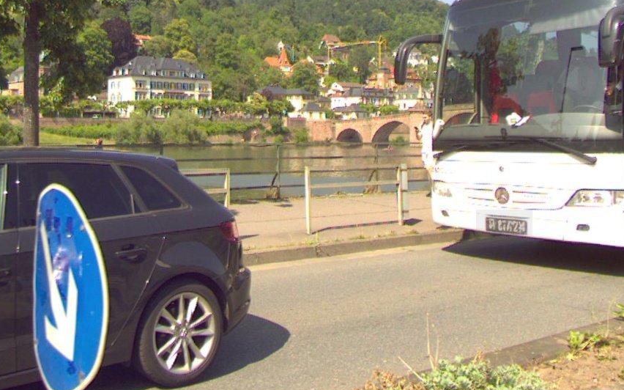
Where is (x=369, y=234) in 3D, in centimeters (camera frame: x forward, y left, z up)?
(1057, -75, -52)

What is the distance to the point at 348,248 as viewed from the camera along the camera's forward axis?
10.1m

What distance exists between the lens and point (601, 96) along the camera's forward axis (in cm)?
943

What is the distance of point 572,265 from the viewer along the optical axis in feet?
30.1

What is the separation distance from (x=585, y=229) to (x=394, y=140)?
8151mm

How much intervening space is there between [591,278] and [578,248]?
2145 millimetres

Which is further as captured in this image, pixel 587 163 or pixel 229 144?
pixel 229 144

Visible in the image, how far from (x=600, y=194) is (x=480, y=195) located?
4.16 feet

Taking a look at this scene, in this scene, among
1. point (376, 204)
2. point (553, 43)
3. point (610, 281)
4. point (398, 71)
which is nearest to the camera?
point (610, 281)

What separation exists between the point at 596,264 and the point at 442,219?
1.77m

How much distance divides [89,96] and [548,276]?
262 inches

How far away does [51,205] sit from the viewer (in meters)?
1.95

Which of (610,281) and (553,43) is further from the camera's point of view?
(553,43)

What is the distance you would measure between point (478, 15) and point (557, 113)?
171 centimetres

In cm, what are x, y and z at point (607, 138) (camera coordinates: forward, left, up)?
(843, -305, 60)

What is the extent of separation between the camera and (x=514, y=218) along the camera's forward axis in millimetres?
9206

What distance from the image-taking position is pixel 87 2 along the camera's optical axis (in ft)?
35.4

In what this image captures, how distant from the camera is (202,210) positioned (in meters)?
4.69

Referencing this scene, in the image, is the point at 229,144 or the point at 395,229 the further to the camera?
the point at 229,144

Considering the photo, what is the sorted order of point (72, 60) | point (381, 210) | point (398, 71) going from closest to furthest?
point (398, 71) → point (72, 60) → point (381, 210)

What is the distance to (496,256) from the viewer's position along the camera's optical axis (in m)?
9.61

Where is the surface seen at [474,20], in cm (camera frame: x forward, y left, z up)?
(991, -207, 220)

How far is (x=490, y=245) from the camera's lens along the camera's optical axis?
10.8 m
